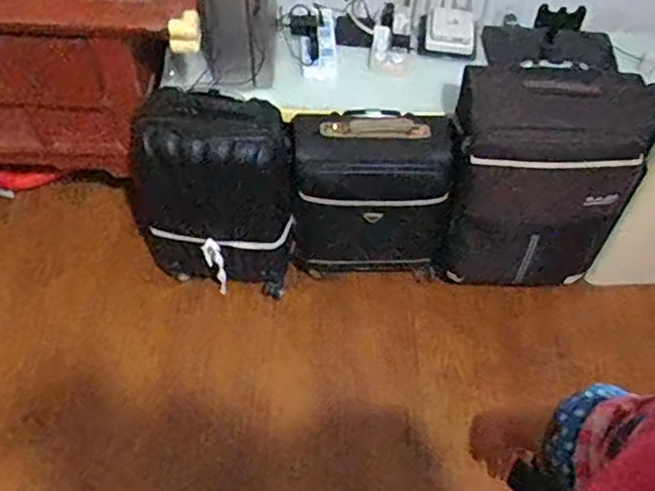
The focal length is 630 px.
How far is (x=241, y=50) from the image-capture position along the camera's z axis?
1676 mm

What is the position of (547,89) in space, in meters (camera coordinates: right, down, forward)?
(0.501, -0.355, 1.412)

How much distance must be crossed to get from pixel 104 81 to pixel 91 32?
0.447 feet

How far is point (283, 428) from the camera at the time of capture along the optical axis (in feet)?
5.896

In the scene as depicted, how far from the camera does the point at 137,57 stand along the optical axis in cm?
158.1

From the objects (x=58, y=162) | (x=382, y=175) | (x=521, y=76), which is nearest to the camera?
(x=521, y=76)

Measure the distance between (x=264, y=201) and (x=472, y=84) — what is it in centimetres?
62.4

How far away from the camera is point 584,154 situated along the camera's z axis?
4.714ft

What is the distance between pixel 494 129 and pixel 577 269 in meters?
0.586

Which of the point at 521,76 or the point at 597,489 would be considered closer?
the point at 597,489

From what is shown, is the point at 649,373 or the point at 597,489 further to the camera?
the point at 649,373

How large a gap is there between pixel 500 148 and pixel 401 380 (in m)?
0.738

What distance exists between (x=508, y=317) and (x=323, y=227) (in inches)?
23.97

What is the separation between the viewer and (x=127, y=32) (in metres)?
1.510

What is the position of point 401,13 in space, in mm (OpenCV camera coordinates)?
(239, -746, 2021)

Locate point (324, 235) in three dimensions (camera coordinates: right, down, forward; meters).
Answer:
(-0.008, -0.028, 1.779)

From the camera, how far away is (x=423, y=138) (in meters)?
1.542

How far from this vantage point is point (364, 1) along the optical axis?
2.031 meters

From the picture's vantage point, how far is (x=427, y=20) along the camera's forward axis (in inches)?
71.25

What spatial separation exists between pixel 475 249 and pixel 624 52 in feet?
2.625

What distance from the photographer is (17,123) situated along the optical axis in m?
1.706

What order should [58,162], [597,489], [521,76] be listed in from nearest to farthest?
[597,489], [521,76], [58,162]

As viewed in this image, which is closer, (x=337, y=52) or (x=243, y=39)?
(x=243, y=39)
